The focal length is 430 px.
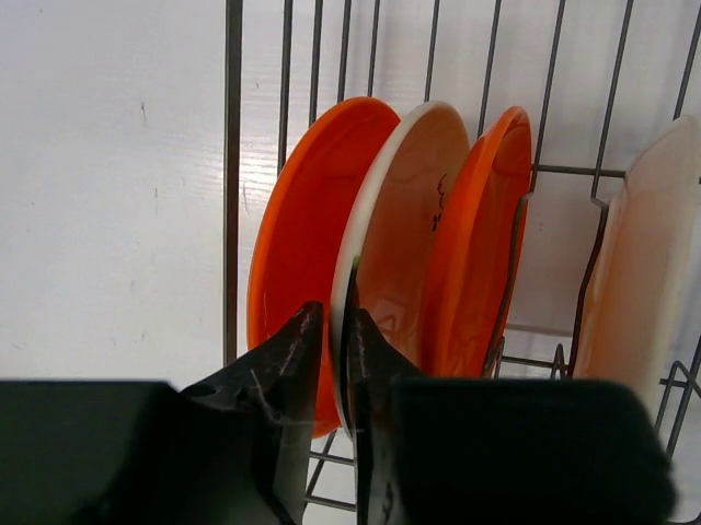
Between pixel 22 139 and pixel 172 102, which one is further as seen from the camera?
pixel 22 139

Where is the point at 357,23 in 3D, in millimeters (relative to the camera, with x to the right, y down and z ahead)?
(4, -139, 244)

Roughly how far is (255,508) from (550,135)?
239 mm

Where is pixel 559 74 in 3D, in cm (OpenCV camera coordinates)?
(11.3, -10.4, 23.1)

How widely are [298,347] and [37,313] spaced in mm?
326

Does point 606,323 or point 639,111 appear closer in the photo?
point 606,323

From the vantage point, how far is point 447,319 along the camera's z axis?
12.5 centimetres

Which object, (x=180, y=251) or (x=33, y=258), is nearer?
(x=180, y=251)

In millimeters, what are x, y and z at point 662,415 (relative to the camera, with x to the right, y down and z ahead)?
(189, 90, 258)

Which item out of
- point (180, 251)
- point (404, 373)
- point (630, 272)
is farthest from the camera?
point (180, 251)

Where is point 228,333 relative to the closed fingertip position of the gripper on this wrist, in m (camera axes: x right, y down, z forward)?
(-0.080, 0.030, 0.154)

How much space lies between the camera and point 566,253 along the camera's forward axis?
249mm

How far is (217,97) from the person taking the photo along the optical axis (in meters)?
0.27

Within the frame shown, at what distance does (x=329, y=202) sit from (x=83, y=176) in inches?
8.99

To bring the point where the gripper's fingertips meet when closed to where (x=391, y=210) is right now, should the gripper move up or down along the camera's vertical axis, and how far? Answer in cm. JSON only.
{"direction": "up", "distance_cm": 3.7}

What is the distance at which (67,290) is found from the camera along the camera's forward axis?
0.32 meters

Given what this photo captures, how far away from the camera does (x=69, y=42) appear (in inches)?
10.98

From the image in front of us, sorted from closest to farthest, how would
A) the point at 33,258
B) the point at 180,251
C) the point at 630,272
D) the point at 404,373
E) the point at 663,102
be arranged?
the point at 404,373
the point at 630,272
the point at 663,102
the point at 180,251
the point at 33,258

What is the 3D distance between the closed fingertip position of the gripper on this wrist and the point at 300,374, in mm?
51

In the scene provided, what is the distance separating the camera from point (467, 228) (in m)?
0.12

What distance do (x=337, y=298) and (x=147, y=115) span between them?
227 millimetres

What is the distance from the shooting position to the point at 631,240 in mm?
131

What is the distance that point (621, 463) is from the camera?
0.098 ft

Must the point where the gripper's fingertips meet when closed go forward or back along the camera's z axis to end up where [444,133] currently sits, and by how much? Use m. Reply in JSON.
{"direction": "forward", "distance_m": 0.023}

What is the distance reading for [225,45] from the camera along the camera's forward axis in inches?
10.28

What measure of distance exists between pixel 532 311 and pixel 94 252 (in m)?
0.30

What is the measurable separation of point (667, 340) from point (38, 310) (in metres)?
0.39
